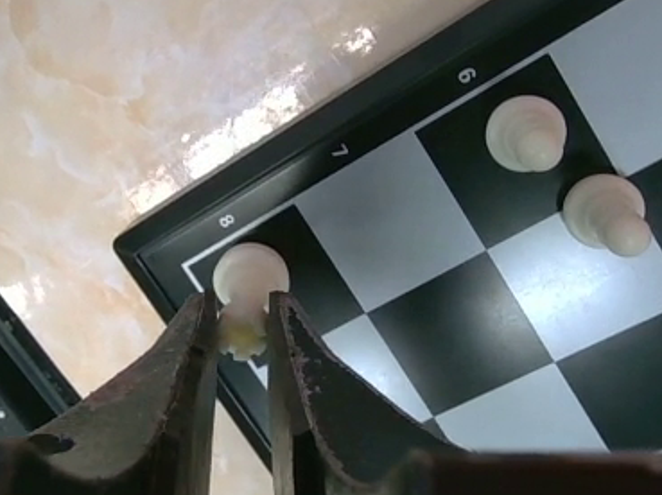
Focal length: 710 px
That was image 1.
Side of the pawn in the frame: right.
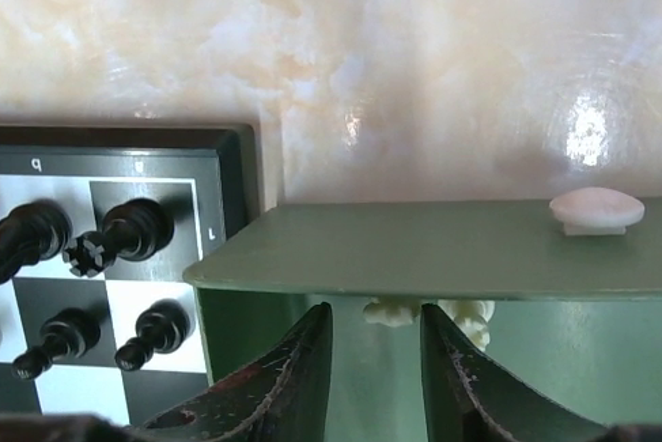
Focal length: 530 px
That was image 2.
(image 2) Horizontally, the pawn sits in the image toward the left.
